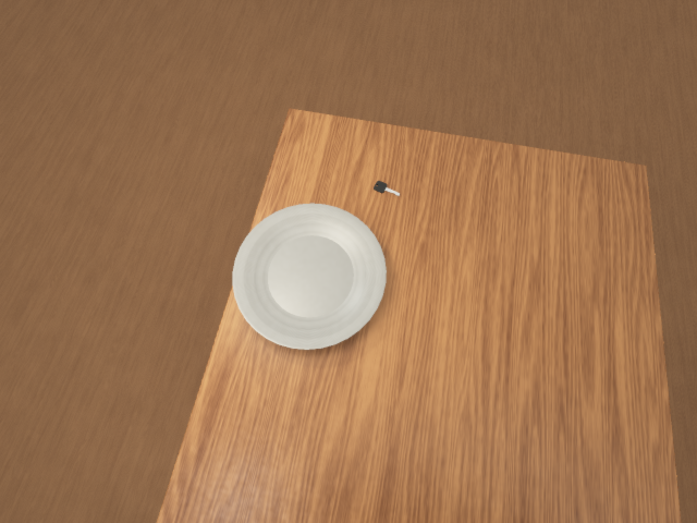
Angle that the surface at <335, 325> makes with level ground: 22°
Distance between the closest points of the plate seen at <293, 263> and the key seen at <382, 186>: 8 cm
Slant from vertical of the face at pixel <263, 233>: 66°
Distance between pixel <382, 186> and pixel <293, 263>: 23 cm
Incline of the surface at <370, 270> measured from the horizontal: 23°
